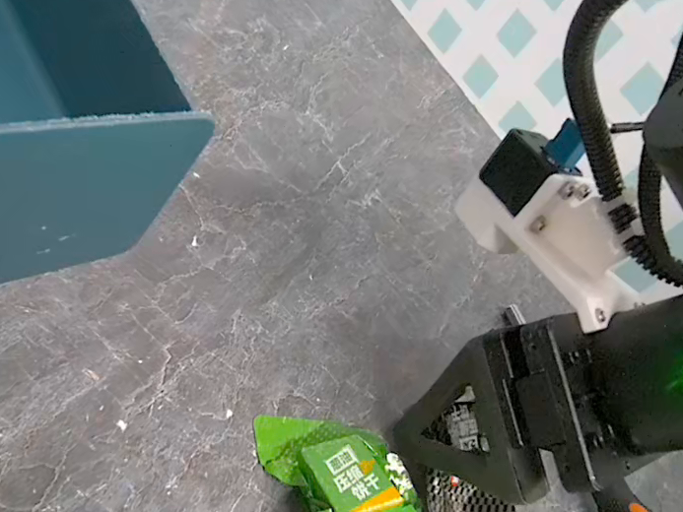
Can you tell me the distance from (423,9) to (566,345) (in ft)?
1.817

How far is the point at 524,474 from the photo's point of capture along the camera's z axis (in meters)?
0.281

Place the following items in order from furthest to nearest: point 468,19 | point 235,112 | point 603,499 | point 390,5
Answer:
point 468,19, point 390,5, point 235,112, point 603,499

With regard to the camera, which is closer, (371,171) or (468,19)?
(371,171)

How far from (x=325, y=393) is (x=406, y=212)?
18.0 centimetres

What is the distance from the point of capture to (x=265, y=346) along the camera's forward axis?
338 millimetres

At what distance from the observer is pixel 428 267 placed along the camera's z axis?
462 mm

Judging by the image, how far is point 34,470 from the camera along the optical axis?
9.16 inches

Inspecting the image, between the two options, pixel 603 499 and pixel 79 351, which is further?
pixel 603 499

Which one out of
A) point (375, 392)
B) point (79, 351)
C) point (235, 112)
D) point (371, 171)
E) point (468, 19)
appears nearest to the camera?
point (79, 351)

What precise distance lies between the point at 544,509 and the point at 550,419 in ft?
0.465

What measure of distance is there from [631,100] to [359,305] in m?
0.378

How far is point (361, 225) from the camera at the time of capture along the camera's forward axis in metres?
0.445

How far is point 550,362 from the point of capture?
27.4cm

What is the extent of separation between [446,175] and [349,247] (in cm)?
15.5

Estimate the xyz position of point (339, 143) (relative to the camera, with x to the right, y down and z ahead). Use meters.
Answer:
(-0.004, -0.072, 0.489)

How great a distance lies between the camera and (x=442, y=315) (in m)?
0.439

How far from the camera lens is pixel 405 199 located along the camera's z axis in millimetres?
494

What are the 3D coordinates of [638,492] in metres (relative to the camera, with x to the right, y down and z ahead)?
(0.194, 0.149, 0.450)

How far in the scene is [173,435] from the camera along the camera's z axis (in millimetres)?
276

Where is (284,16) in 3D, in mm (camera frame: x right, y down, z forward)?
(-49, -173, 548)

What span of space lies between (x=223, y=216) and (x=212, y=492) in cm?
15.8
